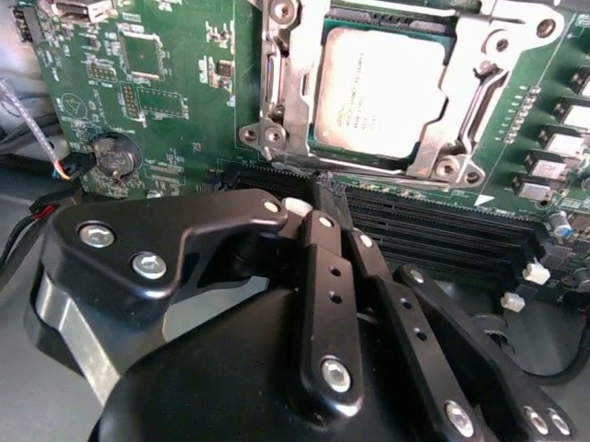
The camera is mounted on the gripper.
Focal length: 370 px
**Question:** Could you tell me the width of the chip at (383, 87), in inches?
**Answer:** About 1.7in, judging by the image.

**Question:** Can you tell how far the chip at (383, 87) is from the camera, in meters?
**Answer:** Roughly 0.126m.

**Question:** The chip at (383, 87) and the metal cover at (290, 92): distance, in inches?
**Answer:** It's about 1.3in.

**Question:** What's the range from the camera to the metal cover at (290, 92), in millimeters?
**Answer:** I'd say 134mm.

